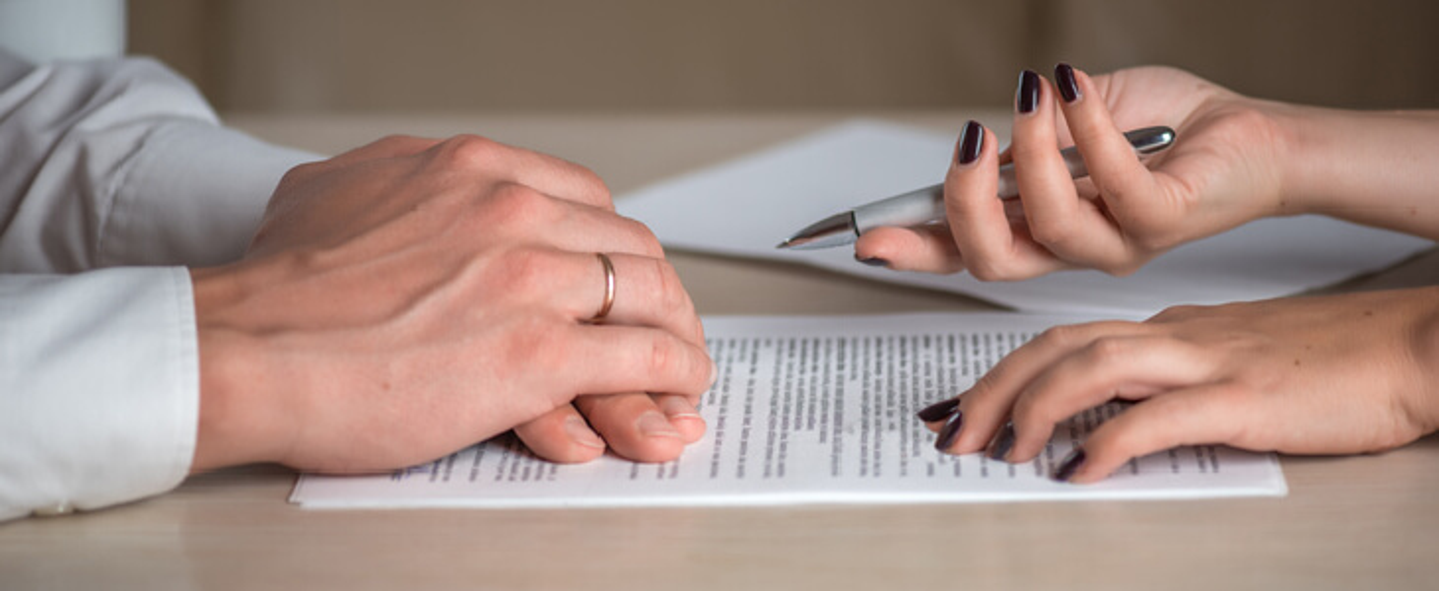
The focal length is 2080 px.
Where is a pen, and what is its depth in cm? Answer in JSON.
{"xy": [933, 197], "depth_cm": 70.5}
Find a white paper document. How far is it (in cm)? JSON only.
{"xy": [813, 432], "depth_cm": 62.0}
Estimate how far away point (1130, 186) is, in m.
0.672
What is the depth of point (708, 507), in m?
0.577
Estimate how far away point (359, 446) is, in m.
0.589
